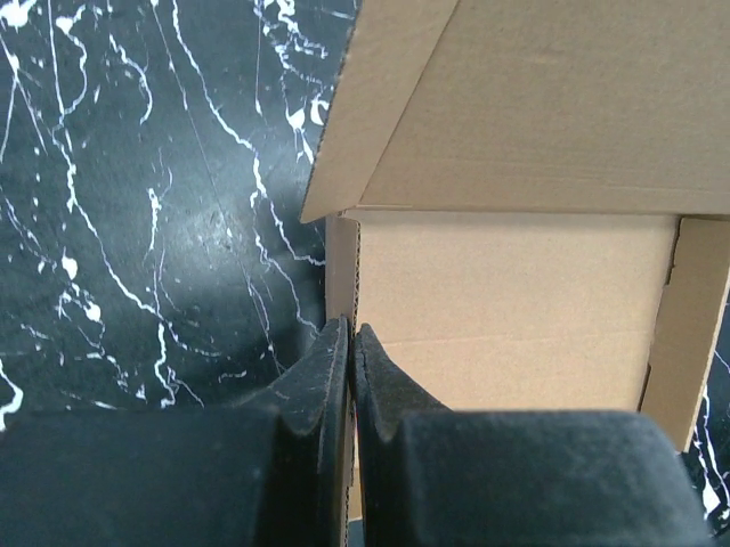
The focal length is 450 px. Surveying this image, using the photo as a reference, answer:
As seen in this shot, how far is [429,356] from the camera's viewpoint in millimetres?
218

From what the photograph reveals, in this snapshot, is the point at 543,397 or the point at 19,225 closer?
the point at 19,225

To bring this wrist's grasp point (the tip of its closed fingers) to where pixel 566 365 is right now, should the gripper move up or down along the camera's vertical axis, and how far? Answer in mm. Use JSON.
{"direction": "down", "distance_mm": 31}

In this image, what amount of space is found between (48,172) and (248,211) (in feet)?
0.281

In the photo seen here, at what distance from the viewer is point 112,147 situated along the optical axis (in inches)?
7.82

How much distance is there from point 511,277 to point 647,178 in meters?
0.077

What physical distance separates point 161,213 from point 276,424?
189 millimetres

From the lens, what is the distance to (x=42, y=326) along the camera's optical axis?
0.191 metres

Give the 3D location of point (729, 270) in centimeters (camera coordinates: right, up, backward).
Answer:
(19.4, 0.3, -23.0)

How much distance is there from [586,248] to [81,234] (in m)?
0.251

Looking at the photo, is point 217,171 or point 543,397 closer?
point 217,171

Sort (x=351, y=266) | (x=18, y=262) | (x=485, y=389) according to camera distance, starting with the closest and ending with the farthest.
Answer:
(x=351, y=266)
(x=18, y=262)
(x=485, y=389)

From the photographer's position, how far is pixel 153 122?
204mm

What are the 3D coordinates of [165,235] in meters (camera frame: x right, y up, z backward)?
(-0.088, 0.019, -0.205)

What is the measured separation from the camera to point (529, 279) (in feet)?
0.762

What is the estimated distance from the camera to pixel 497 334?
0.230m

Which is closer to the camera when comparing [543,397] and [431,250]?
[431,250]

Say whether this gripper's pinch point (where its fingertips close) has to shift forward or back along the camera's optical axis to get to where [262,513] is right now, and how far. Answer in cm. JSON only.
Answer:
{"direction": "back", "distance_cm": 11.2}

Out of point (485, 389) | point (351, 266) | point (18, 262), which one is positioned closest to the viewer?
point (351, 266)

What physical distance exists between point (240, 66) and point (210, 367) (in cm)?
14.5

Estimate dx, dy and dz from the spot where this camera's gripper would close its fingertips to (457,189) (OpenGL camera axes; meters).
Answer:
(0.038, 0.050, -0.010)

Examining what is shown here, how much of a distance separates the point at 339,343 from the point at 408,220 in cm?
9.6

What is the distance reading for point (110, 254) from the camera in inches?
7.81

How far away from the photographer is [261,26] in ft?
0.714

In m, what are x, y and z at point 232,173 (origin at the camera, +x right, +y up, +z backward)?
(-0.060, 0.049, -0.214)

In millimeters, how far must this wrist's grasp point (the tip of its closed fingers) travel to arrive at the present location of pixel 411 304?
66

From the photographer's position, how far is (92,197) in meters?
0.196
